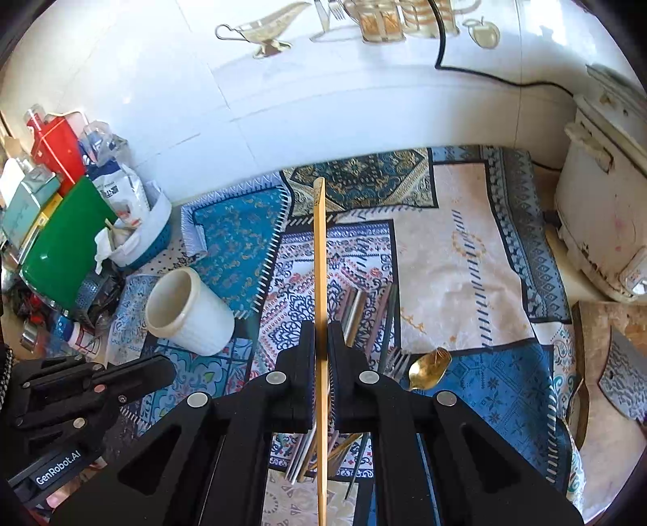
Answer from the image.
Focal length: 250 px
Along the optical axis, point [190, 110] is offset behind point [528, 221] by 4.4 centimeters.
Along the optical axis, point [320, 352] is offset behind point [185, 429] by 6.1 centimeters.
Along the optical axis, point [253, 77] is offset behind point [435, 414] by 20.8 centimeters.
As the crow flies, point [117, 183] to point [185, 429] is 46.0 centimeters.
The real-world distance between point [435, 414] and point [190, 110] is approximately 46.4 centimeters.
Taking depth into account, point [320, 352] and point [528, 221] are 36.9 centimeters apart.
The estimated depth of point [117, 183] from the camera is 32.2 centimeters.
